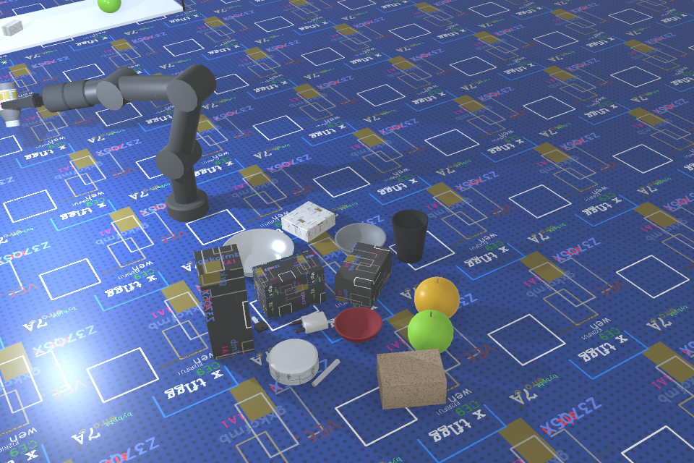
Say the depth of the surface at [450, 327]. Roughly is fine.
1.4 m
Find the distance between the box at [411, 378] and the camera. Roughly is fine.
1.3 m
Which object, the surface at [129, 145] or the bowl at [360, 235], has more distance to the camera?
the surface at [129, 145]
